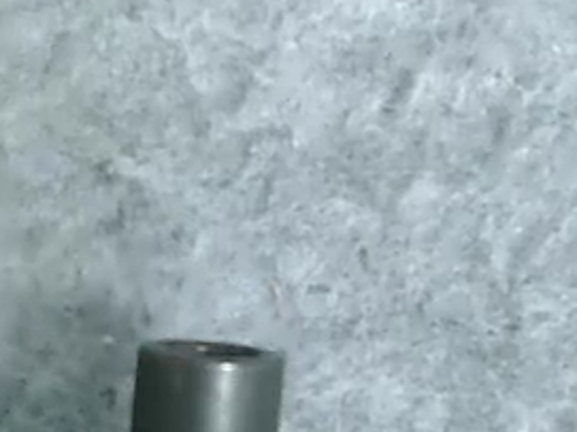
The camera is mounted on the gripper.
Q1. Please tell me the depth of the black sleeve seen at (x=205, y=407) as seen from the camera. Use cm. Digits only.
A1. 10.9

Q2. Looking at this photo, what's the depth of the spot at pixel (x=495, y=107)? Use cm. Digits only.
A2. 17.8

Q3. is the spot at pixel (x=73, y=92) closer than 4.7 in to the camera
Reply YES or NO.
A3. NO.

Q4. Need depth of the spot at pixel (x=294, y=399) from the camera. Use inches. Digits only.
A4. 6.1

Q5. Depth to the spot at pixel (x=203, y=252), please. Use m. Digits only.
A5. 0.165

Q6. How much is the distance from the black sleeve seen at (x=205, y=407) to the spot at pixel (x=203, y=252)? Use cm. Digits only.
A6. 5.9

